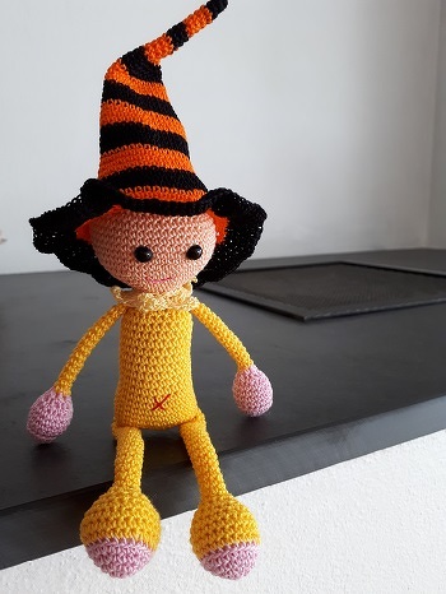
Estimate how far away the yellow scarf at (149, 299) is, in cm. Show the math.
Opposite edges: (117, 302), (196, 297)
Real size ≈ 4.6 cm
Size in pixels = √((196 - 117)² + (302 - 297)²) = 79 px
Focal length ≈ 460 px
Depth = focal length · real size / size in pixels = 460 · 4.6 / 79 = 26.8 cm
